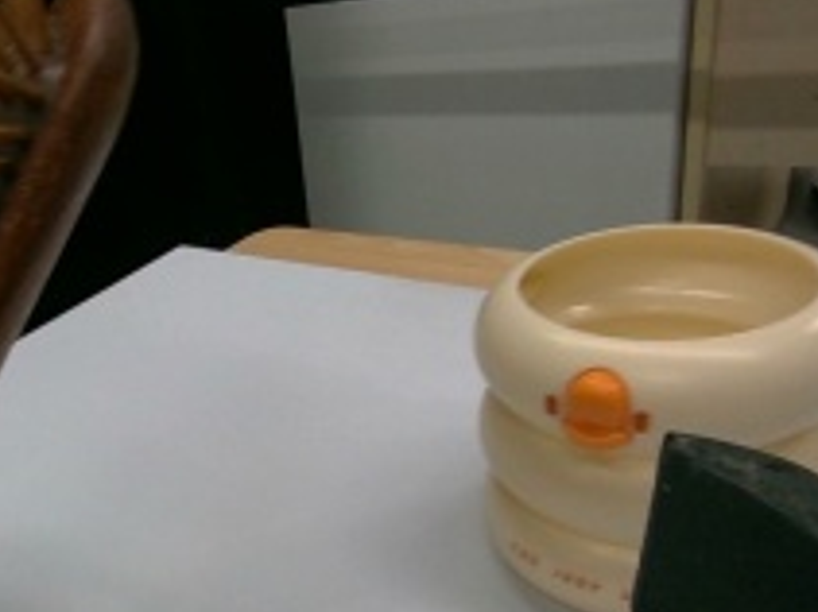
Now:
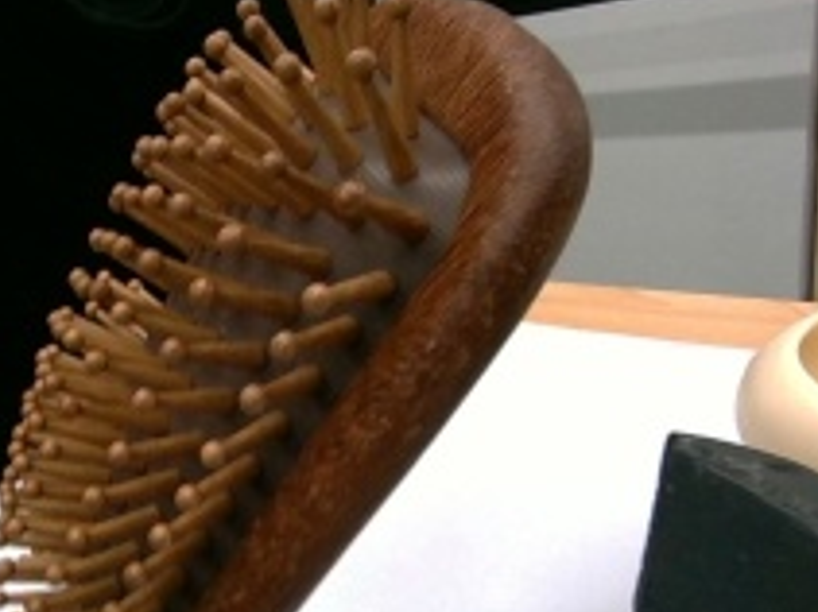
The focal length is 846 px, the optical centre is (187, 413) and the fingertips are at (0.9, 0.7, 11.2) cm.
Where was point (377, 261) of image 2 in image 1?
[16, 123]
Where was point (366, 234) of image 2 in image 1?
[13, 106]
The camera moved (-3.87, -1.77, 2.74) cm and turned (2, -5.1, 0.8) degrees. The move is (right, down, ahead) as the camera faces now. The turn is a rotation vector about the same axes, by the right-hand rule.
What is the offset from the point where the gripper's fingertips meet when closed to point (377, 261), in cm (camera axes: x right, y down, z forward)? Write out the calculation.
In image 1: (16, 123)
Lens distortion: small
Corrected for the turn = (16, 123) rotated by (-2, 5.1, -0.8) degrees = (91, 161)
Disparity in x = 91 - 377 = -286 px
Pixels from centre = 91 - 187 = -96 px
Depth = (focal length * move right - pixels from centre * move ahead) / disparity = (846 * (-3.87) - (-96) * 2.74) / (-286) = (-3274.02 - (-263.04)) / (-286) = -3010.98 / (-286) = 10.5 cm
Right of the camera = (x - centre x) * depth / focal length = (377 - 187) * 10.5 / 846 = 2.4 cm
Down from the camera = (y - centre y) * depth / focal length = (261 - 413) * 10.5 / 846 = -1.9 cm
Offset = (right, down, depth) - fingertips = (2.4, -1.9, 10.5) - (0.9, 0.7, 11.2) = (1.5, -2.6, -0.7) cm
Would closing now pinch that exact spot? no
